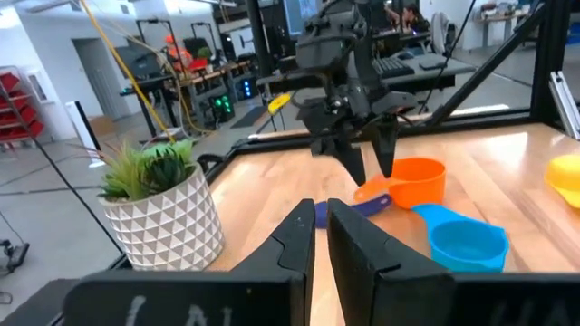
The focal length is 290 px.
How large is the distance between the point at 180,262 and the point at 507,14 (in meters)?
6.701

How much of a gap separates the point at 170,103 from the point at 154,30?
4.613 ft

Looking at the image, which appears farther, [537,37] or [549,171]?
[537,37]

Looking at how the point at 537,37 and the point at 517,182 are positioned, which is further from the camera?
the point at 537,37

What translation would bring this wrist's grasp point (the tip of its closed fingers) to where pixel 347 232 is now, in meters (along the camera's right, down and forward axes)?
(0.004, -0.002, -0.033)

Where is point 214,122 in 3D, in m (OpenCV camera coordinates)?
(-1.319, -0.732, 4.967)

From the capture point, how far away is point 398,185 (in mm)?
411

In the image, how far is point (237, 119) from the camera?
511.3 cm

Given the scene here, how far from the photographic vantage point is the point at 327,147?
0.462 metres

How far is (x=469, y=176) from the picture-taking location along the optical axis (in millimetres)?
488

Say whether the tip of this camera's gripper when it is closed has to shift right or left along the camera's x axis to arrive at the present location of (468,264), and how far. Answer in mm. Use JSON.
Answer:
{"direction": "right", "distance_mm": 155}

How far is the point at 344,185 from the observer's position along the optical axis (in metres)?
0.541

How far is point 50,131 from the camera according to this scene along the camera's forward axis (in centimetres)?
517.3

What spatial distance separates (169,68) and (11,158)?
3114 millimetres

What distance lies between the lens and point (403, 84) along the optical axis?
107.5cm

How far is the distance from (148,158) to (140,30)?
550.0cm

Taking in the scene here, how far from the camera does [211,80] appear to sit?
16.947 feet

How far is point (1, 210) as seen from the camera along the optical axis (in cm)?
320.3

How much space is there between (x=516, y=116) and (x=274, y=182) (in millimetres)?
562

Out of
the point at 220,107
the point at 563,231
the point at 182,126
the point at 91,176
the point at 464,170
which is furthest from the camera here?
the point at 220,107

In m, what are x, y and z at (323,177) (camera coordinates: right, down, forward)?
(0.063, 0.024, 0.585)

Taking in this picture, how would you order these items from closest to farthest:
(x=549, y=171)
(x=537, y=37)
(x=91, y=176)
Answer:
(x=549, y=171) < (x=537, y=37) < (x=91, y=176)

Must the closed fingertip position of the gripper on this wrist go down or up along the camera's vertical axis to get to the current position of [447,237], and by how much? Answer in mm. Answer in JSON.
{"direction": "down", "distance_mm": 62}

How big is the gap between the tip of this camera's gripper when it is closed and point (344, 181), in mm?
456

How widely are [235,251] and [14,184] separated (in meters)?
5.000

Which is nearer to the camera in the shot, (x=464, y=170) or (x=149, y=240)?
(x=149, y=240)

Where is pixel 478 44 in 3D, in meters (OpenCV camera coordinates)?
(3.463, -2.259, 5.412)
